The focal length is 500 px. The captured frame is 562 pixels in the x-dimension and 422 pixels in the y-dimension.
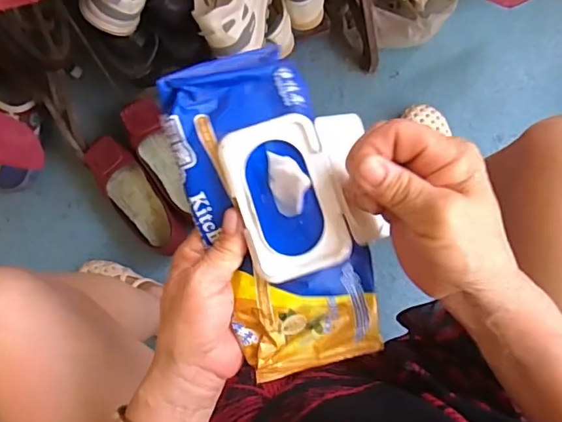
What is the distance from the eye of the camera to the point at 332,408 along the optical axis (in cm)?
43.9

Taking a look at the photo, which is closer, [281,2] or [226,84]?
[226,84]

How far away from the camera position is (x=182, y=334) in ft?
0.998

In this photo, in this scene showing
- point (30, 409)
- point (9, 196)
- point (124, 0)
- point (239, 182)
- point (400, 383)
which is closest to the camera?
point (239, 182)

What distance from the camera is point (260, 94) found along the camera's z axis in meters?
0.330

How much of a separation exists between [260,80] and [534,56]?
0.797m

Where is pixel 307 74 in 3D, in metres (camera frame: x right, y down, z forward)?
(0.047, -0.244, 0.897)

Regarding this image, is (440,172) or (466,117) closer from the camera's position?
(440,172)

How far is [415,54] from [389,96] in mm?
90

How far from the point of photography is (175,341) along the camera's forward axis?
0.305 meters

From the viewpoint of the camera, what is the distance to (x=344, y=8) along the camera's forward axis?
0.858 meters

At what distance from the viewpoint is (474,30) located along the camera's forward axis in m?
0.918

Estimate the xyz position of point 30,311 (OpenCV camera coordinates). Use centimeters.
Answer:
(-20.1, 8.0, 40.2)

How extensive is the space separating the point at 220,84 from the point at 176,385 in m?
0.192

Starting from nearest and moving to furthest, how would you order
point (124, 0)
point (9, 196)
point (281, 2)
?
point (124, 0) → point (281, 2) → point (9, 196)

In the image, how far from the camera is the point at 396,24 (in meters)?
0.870

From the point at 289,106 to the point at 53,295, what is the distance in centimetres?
26.3

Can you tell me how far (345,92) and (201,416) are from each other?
700mm

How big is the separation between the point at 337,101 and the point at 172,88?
24.63 inches

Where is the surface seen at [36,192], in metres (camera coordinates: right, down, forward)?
(-0.451, -0.033, 0.925)

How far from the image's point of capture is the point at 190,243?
0.340 metres

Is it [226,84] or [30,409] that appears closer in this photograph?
[226,84]

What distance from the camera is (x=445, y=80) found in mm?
911
